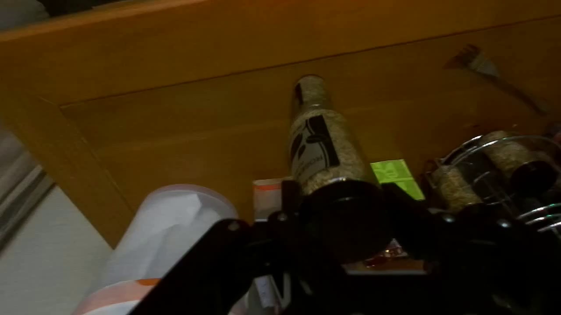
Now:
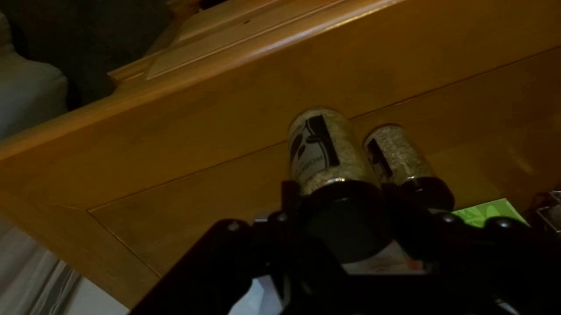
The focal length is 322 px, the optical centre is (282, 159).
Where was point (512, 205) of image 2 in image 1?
[407, 165]
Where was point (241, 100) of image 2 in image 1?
[201, 30]
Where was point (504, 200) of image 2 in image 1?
[401, 160]
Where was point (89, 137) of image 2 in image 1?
[72, 38]
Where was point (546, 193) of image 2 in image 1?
[432, 160]
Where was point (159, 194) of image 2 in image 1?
[123, 102]
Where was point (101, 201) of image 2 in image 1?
[73, 99]
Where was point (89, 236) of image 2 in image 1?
[57, 131]
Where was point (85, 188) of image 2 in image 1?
[61, 84]
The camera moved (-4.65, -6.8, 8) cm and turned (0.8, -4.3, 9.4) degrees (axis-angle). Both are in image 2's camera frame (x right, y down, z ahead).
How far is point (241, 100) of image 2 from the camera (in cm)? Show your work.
Match in image 1: (201, 30)
Lens distortion: small
Without the rotation = (201, 30) rotated by (-0.8, 4.3, -9.4) degrees = (207, 50)
Disparity in y = 50 - 100 = -50 px
Pixels from centre = 50 - 159 = -109 px
Depth = (focal length * move down - pixels from centre * move ahead) / disparity = (322 * (-6.8) - (-109) * 8) / (-50) = (-2189.6 - (-872)) / (-50) = -1317.6 / (-50) = 26.4 cm
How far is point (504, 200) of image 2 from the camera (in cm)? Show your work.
Match in image 1: (401, 160)
Lens distortion: small
Without the rotation = (401, 160) rotated by (-0.8, 4.3, -9.4) degrees = (428, 143)
Disparity in x = 428 - 504 = -76 px
Pixels from centre = 428 - 282 = 146 px
Depth = (focal length * move right - pixels from centre * move ahead) / disparity = (322 * (-4.65) - 146 * 8) / (-76) = (-1497.3 - 1168) / (-76) = -2665.3 / (-76) = 35.1 cm
